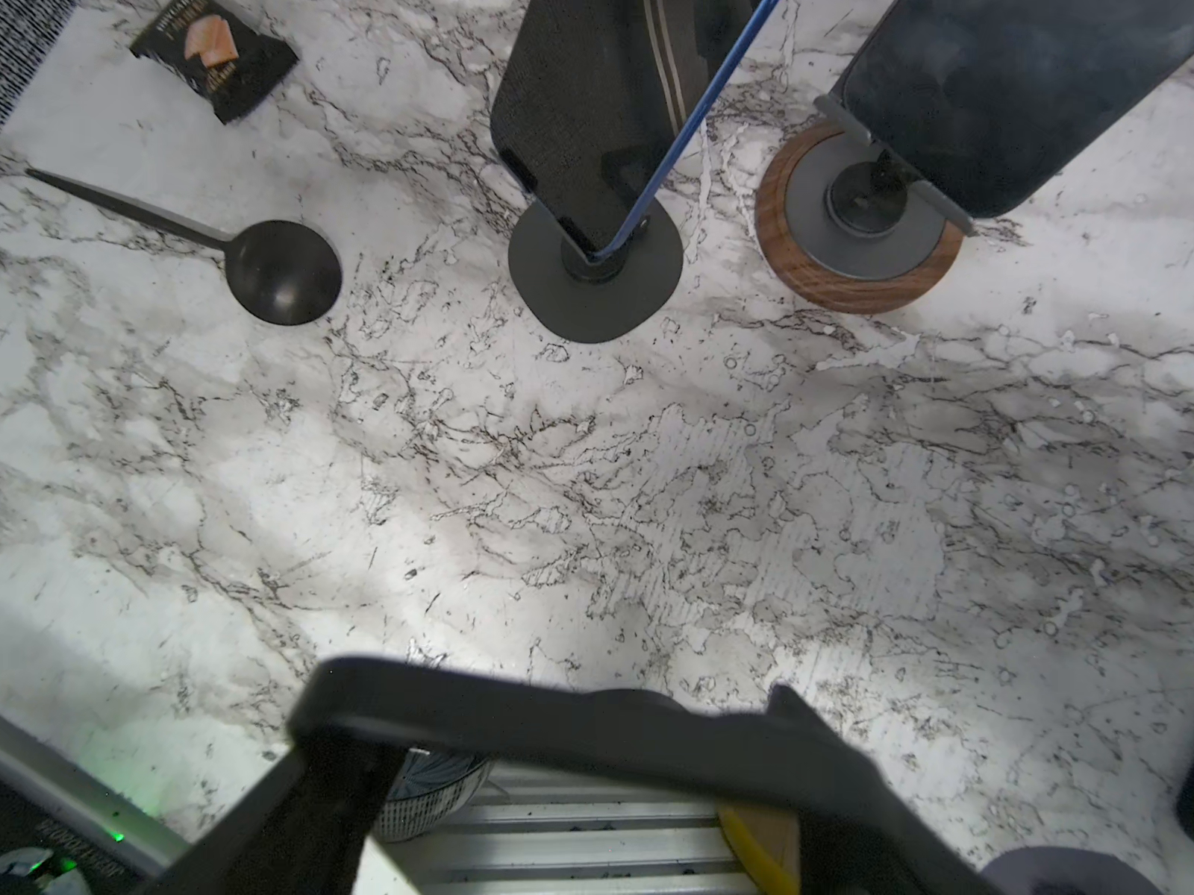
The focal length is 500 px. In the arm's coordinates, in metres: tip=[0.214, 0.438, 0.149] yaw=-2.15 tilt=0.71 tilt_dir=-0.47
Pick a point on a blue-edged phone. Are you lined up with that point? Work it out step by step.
Blue-edged phone: pixel (618, 69)
Going straight down, the gripper lands at: (609, 633)
Gap right in the image ≈ 0.009 m
Gap up in the image ≈ 0.169 m
Image right, in the arm's axes = (cos(yaw), sin(yaw)) = (cos(-2.15), sin(-2.15)) = (-0.547, -0.837)
Image up, in the arm's axes = (-sin(yaw), cos(yaw)) = (0.837, -0.547)
Move = gap right × image right + gap up × image up = 0.009 × (-0.547, -0.837) + 0.169 × (0.837, -0.547) = (0.137, -0.100) m
Goal = tip + move = (0.214, 0.438) + (0.137, -0.100) = (0.351, 0.338) m
Length of the move = √(0.137² + (-0.100)²) = 0.170 m
Lined up (within 0.02 m)? 0.170 ≥ 0.02, so no
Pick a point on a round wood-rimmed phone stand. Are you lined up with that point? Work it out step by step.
Round wood-rimmed phone stand: pixel (916, 253)
Going straight down, the gripper lands at: (609, 633)
Gap right in the image ≈ 0.145 m
Gap up in the image ≈ 0.159 m
Image right, in the arm's axes = (cos(yaw), sin(yaw)) = (cos(-2.15), sin(-2.15)) = (-0.547, -0.837)
Image up, in the arm's axes = (-sin(yaw), cos(yaw)) = (0.837, -0.547)
Move = gap right × image right + gap up × image up = 0.145 × (-0.547, -0.837) + 0.159 × (0.837, -0.547) = (0.054, -0.208) m
Goal = tip + move = (0.214, 0.438) + (0.054, -0.208) = (0.268, 0.230) m
Length of the move = √(0.054² + (-0.208)²) = 0.215 m
Lined up (within 0.02 m)? 0.215 ≥ 0.02, so no
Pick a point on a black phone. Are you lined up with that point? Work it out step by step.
Black phone: pixel (986, 88)
Going straight down, the gripper lands at: (609, 633)
Gap right in the image ≈ 0.125 m
Gap up in the image ≈ 0.164 m
Image right, in the arm's axes = (cos(yaw), sin(yaw)) = (cos(-2.15), sin(-2.15)) = (-0.547, -0.837)
Image up, in the arm's axes = (-sin(yaw), cos(yaw)) = (0.837, -0.547)
Move = gap right × image right + gap up × image up = 0.125 × (-0.547, -0.837) + 0.164 × (0.837, -0.547) = (0.069, -0.194) m
Goal = tip + move = (0.214, 0.438) + (0.069, -0.194) = (0.283, 0.244) m
Length of the move = √(0.069² + (-0.194)²) = 0.206 m
Lined up (within 0.02 m)? 0.206 ≥ 0.02, so no
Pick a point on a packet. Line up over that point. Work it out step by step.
Packet: pixel (230, 60)
Going straight down, the gripper lands at: (609, 633)
Gap right in the image ≈ -0.203 m
Gap up in the image ≈ 0.278 m
Image right, in the arm's axes = (cos(yaw), sin(yaw)) = (cos(-2.15), sin(-2.15)) = (-0.547, -0.837)
Image up, in the arm's axes = (-sin(yaw), cos(yaw)) = (0.837, -0.547)
Move = gap right × image right + gap up × image up = -0.203 × (-0.547, -0.837) + 0.278 × (0.837, -0.547) = (0.344, 0.018) m
Goal = tip + move = (0.214, 0.438) + (0.344, 0.018) = (0.558, 0.456) m
Length of the move = √(0.344² + 0.018²) = 0.344 m
Lined up before the move (within 0.02 m)? 0.344 ≥ 0.02, so no
